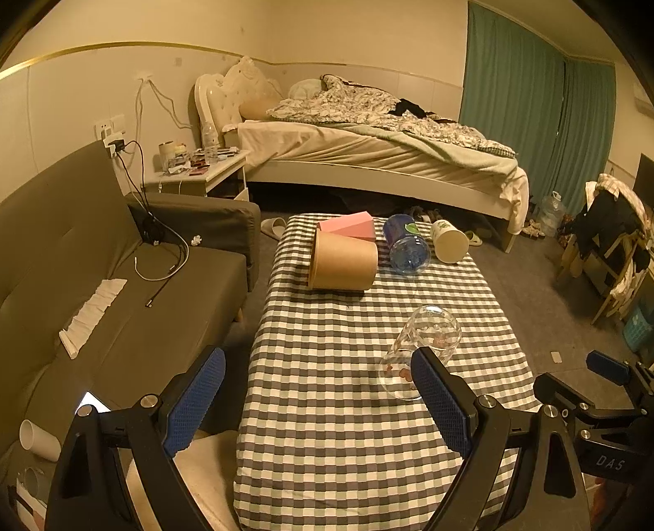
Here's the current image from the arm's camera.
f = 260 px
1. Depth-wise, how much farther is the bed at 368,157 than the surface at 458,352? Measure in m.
1.015 m.
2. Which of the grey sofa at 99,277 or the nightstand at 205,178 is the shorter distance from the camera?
The grey sofa.
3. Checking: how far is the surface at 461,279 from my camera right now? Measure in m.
0.430 m.
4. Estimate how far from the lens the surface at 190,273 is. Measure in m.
0.688 m.
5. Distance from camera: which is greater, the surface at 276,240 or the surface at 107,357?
The surface at 276,240.
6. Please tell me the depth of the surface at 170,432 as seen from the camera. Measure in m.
0.054 m.
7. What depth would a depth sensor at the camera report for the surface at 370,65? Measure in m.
2.059 m.
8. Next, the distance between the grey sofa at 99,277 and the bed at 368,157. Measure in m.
1.378 m.
